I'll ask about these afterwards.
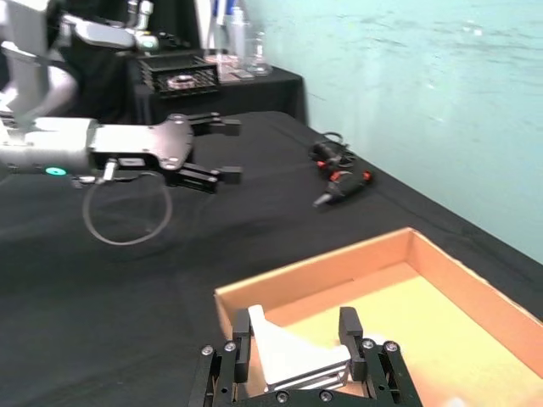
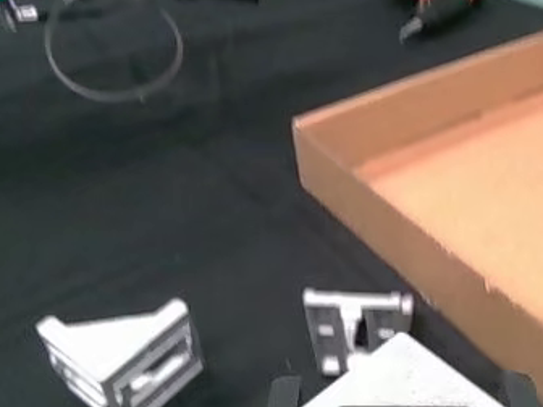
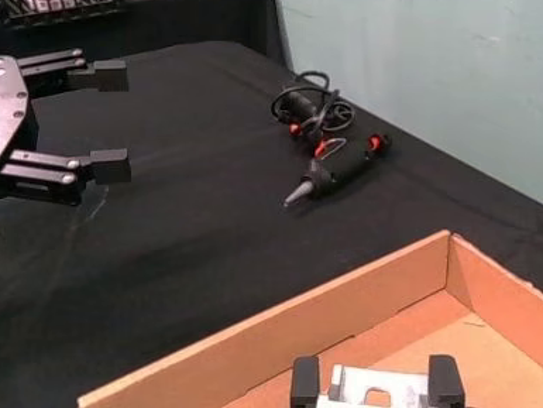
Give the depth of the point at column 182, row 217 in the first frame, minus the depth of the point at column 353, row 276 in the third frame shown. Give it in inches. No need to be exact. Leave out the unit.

6

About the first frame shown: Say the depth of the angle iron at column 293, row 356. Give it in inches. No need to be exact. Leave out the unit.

5

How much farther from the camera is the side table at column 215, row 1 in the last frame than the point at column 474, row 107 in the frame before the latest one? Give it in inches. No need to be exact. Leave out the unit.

31

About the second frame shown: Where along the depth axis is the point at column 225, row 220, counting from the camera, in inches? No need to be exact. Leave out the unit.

14

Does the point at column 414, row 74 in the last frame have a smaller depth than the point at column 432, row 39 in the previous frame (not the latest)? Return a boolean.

false

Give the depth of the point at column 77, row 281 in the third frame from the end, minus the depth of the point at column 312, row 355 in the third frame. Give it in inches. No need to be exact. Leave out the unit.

2

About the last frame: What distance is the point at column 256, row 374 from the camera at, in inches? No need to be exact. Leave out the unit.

11

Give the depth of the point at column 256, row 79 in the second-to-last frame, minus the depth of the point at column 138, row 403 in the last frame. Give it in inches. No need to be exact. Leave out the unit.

10

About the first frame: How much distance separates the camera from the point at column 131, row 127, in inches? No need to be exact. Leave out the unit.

14

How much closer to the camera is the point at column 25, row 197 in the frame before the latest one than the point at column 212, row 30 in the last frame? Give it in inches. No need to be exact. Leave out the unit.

32

